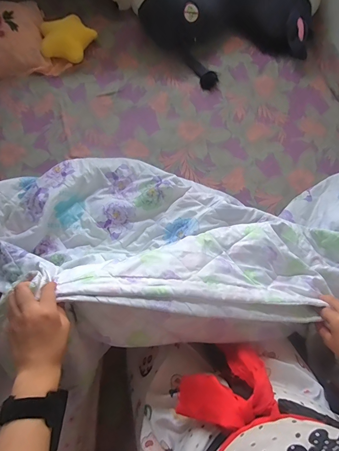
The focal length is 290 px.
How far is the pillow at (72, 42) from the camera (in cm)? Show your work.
Endpoints: (42, 34), (97, 34)
Real size ≈ 20.9 cm
Size in pixels = 97 - 42 = 55 px
Depth = focal length × real size / size in pixels = 290 × 20.9 / 55 = 110.2 cm
